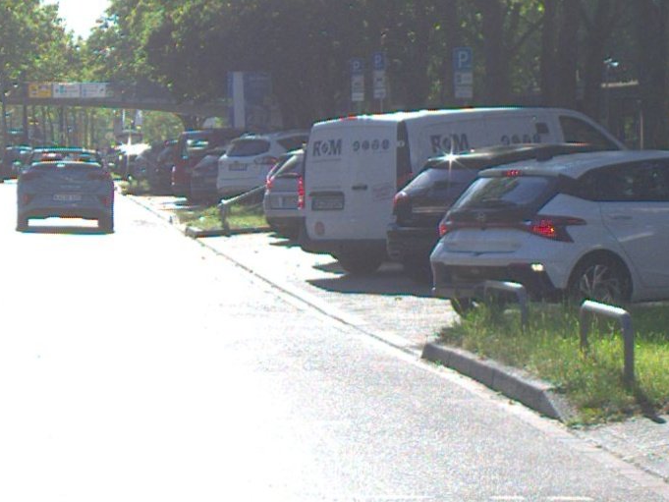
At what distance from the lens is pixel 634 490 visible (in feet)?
51.4

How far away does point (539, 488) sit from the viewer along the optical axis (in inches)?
614

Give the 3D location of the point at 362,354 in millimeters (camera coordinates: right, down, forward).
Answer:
(207, 760, 25156)

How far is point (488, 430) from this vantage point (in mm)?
18523

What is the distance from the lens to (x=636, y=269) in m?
28.6

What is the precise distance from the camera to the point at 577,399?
20.3m

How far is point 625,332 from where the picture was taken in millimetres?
22672

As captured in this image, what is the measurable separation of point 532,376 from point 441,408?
186 cm

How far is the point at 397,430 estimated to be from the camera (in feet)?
60.8

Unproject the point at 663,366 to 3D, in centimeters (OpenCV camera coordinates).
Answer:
(195, 68, 2019)

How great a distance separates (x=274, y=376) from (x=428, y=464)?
19.2 feet

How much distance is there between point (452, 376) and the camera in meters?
22.7

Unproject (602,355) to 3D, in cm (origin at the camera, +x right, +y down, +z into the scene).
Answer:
(167, 64, 2121)

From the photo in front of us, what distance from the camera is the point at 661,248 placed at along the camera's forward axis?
28756 millimetres
